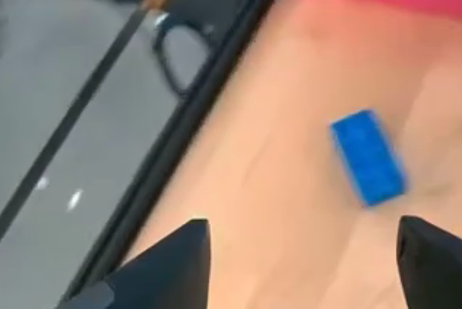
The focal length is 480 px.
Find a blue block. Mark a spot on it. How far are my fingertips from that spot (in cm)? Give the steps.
Where the fingertips would meet: at (303, 247), depth ≈ 11.0 cm
Blue block: at (375, 169), depth ≈ 32.0 cm
Ahead = object depth − fingertip depth = 32.0 − 11.0 = 21.0 cm
Right of the fingertips ≈ 6.8 cm
Down from the fingertips ≈ -1.6 cm
Distance = √(ahead² + right² + down²) = √(21.0² + 6.8² + (-1.6)²) = 22.1 cm
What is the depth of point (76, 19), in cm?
191.6
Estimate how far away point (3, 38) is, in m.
2.038
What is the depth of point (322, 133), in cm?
36.5
